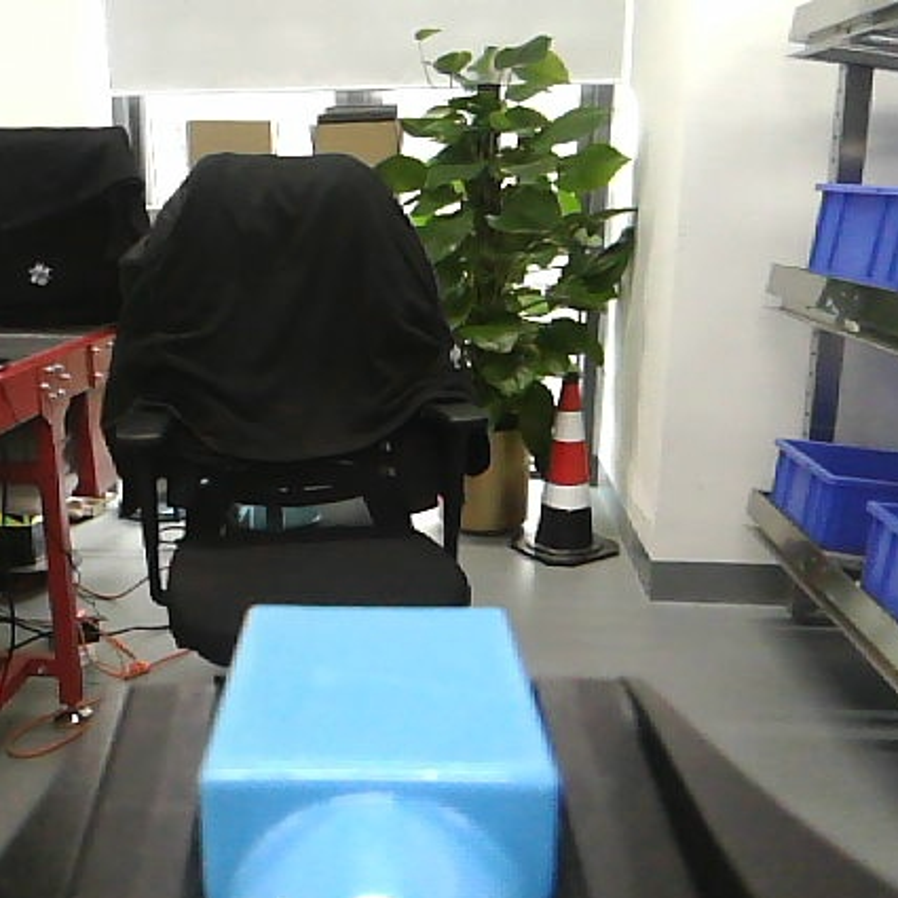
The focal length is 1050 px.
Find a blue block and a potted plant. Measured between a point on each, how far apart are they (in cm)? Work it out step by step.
Blue block: at (381, 791), depth ≈ 8.3 cm
Potted plant: at (522, 254), depth ≈ 285.6 cm
Gap in the image plane ≈ 74.5 cm
Depth gap = 285.6 - 8.3 = 277.3 cm
Total distance = sqrt(gap in the image plane^2 + depth gap^2) = sqrt(74.5^2 + 277.3^2) = 287.1 cm
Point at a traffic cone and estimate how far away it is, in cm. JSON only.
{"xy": [565, 539], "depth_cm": 288.1}
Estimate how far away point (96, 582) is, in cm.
284.3
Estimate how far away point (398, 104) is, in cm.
327.6
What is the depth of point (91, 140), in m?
2.110
